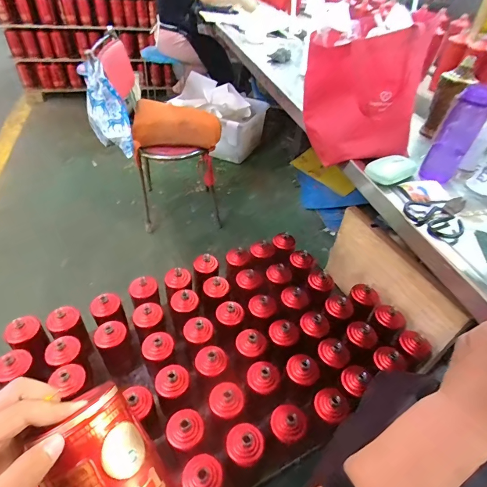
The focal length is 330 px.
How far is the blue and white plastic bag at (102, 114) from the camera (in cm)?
119.0
